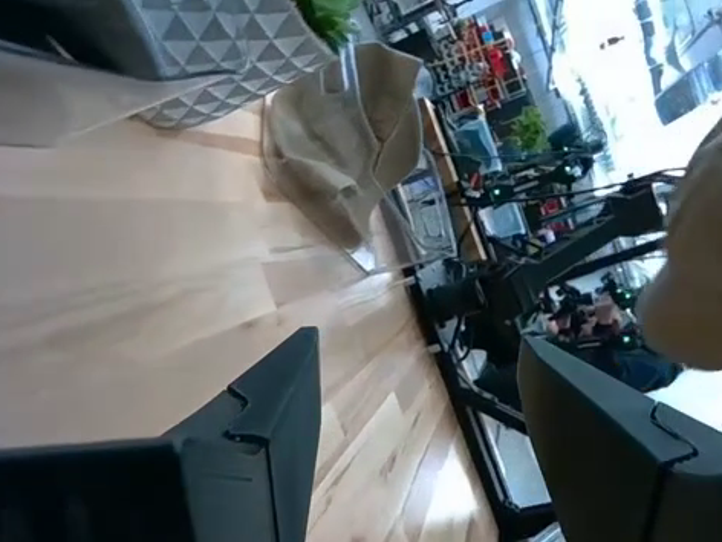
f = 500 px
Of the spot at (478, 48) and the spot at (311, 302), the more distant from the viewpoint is the spot at (478, 48).
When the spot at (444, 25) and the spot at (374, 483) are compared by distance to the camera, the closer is the spot at (374, 483).
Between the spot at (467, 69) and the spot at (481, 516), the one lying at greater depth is the spot at (467, 69).
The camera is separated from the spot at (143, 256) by 29.8 cm.
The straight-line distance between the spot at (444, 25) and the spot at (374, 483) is 415.3 cm.
